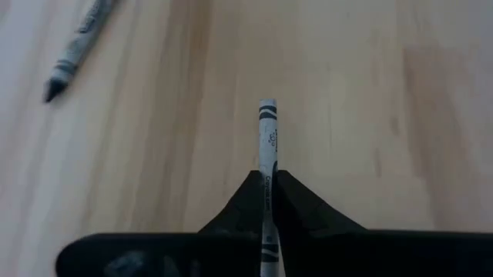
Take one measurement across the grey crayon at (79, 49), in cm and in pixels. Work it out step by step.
Actual size ≈ 1.3 cm
Opposite edges: (69, 43), (86, 54)
Apparent size = √((86 - 69)² + (54 - 43)²) = 20 px
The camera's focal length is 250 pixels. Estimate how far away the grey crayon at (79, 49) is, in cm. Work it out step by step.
Distance from the camera = focal length × actual size / apparent size = 250 × 1.3 / 20 = 16.2 cm
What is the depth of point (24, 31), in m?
0.16
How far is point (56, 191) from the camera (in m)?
0.13
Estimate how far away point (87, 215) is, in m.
0.12
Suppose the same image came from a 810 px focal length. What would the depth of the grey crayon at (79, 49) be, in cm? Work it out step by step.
Distance from the camera = focal length × actual size / apparent size = 810 × 1.3 / 20 = 52.6 cm
